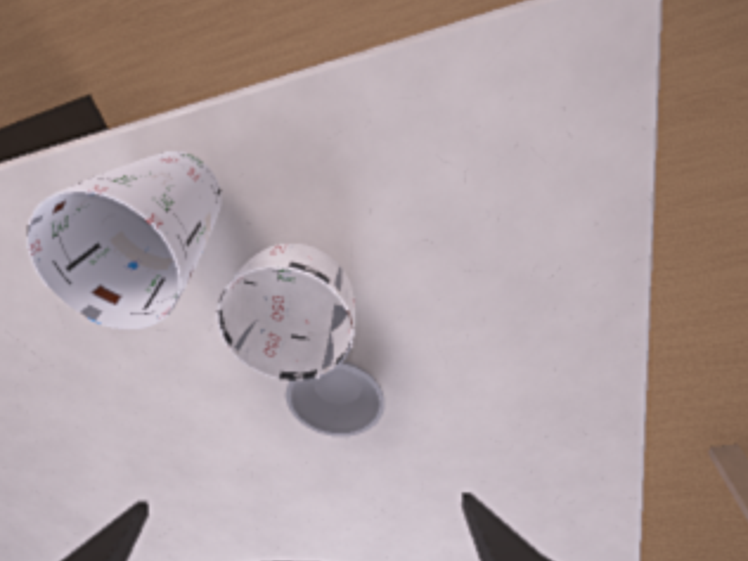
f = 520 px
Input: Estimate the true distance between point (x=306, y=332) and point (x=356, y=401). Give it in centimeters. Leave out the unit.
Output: 9
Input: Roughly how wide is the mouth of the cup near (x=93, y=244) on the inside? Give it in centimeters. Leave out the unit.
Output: 9
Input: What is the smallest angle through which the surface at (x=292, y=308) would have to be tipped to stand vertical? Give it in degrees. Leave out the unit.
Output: 90
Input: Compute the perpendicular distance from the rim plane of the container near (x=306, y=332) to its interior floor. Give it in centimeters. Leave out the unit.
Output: 5
